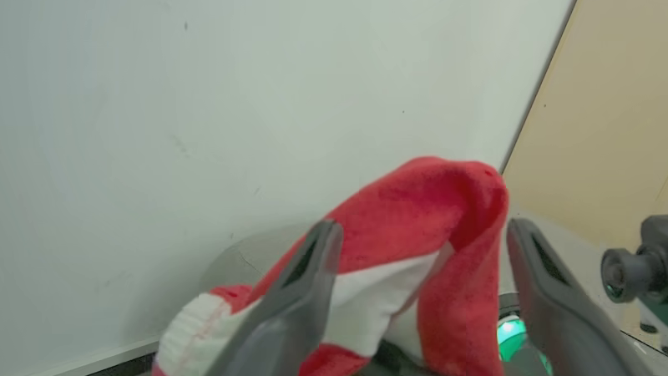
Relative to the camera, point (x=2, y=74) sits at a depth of 48 cm.
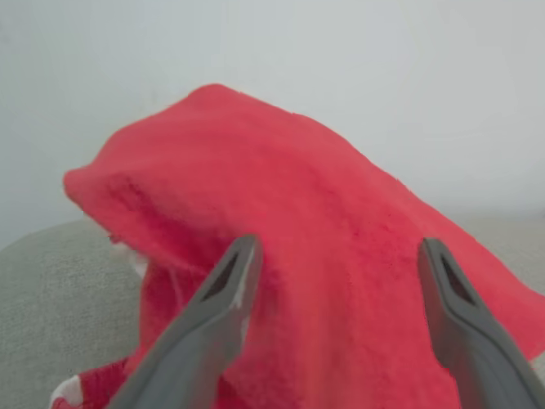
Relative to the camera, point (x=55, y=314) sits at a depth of 24 cm.
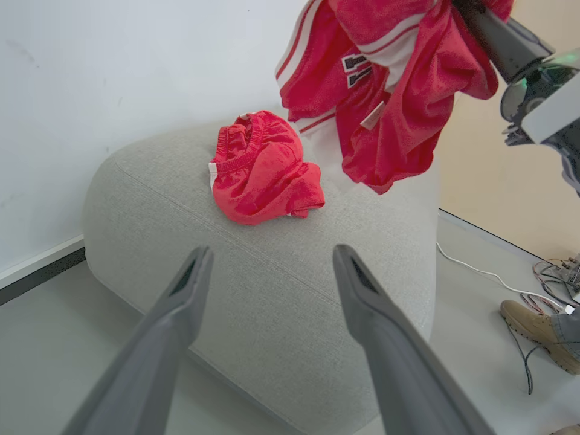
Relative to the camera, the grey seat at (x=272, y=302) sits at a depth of 36 cm.
